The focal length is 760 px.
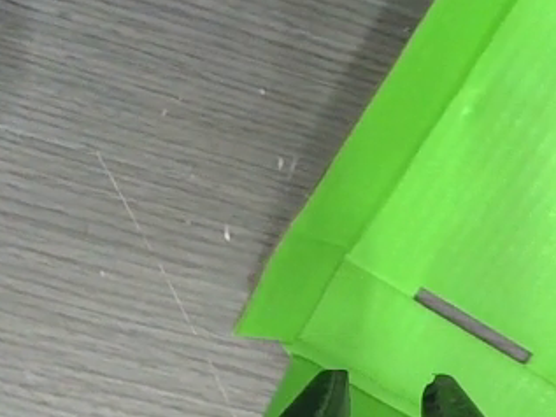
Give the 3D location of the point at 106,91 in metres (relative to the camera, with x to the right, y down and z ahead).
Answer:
(-0.038, -0.026, 0.187)

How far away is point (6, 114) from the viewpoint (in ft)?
0.628

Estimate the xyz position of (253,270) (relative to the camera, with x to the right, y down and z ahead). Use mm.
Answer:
(-6, 16, 193)

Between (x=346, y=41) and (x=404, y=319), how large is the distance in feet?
0.227

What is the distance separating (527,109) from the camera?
17.5 centimetres

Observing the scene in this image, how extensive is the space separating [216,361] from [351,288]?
0.041 m

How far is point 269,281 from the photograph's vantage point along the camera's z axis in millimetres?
175

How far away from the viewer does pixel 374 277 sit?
18.9 centimetres

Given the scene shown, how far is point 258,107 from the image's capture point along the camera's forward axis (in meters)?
0.184

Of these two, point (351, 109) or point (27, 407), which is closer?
point (351, 109)

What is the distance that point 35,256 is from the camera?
19.9 centimetres

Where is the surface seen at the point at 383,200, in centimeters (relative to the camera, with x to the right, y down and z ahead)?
(2.6, -0.2, 18.3)

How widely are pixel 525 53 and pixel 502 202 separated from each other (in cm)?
3.5

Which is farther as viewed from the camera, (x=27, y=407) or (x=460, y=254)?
(x=27, y=407)

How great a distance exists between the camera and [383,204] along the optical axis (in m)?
0.184

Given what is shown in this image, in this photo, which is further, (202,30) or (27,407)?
(27,407)

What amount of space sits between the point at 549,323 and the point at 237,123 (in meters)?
0.092

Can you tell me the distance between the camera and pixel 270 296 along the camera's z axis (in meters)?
0.179

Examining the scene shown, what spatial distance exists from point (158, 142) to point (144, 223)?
0.020m

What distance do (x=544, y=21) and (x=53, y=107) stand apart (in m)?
0.115

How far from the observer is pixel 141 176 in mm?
191
